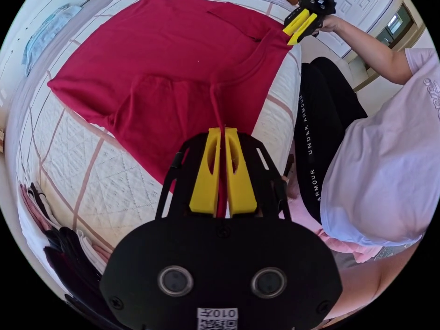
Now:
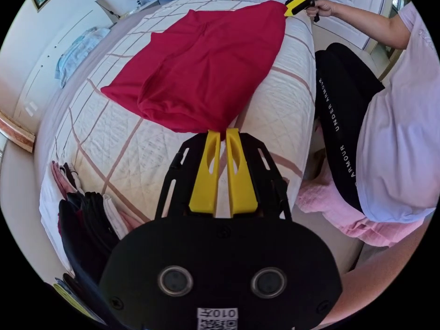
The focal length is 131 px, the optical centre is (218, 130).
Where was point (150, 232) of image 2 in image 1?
on the gripper
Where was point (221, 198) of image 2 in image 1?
hidden
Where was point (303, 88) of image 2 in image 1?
[287, 119]
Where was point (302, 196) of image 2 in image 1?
hidden
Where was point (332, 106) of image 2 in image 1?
[308, 128]
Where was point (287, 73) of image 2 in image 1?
[273, 100]
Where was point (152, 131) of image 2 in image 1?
[112, 167]
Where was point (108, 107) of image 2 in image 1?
[64, 119]
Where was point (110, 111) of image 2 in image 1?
[66, 125]
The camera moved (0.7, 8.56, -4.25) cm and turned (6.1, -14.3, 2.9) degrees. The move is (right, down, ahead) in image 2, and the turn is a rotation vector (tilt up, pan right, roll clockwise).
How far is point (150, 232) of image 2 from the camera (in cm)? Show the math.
Match in image 1: it moves with the camera, so can't triangulate
Depth by eye ≈ 4.3 cm
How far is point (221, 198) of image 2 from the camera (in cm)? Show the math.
Match in image 1: hidden, so can't triangulate
Depth by eye ≈ 17.9 cm
